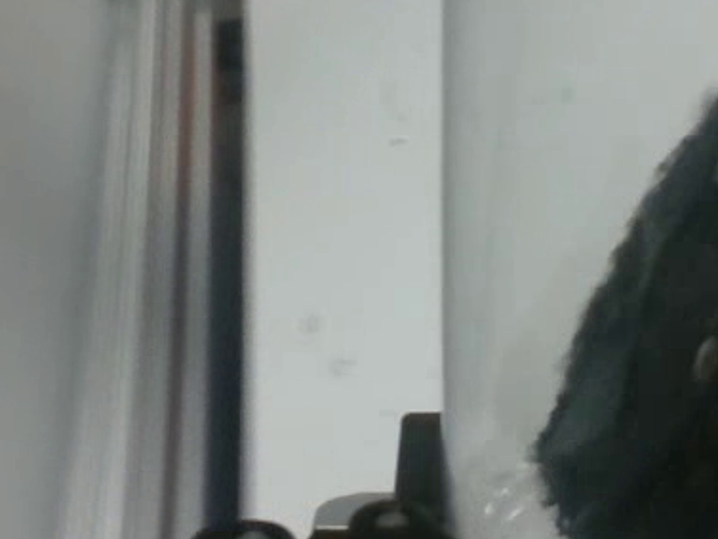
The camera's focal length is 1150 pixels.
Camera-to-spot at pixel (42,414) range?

Approx. 68.3 cm.

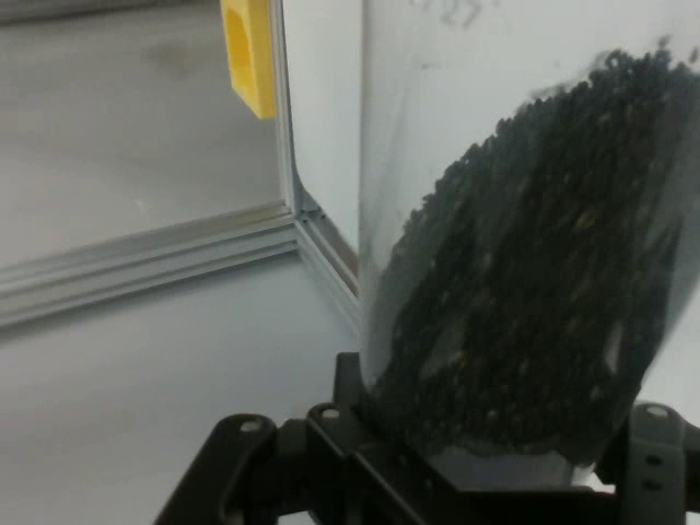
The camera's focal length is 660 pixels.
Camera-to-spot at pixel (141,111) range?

Approx. 127.8 cm.

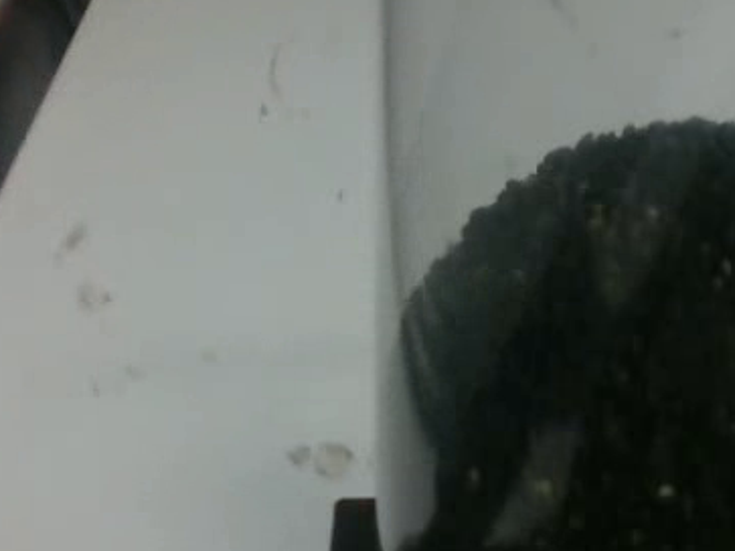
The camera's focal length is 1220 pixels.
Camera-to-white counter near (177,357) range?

Approx. 41.0 cm.

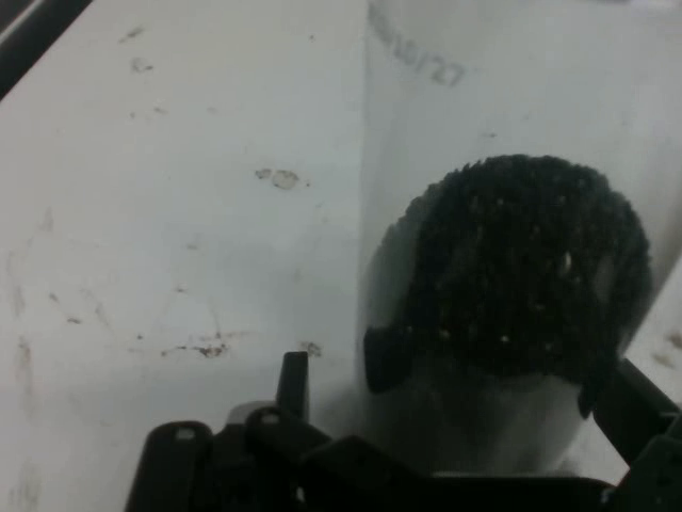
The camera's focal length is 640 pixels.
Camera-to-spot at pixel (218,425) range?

Approx. 21.1 cm.

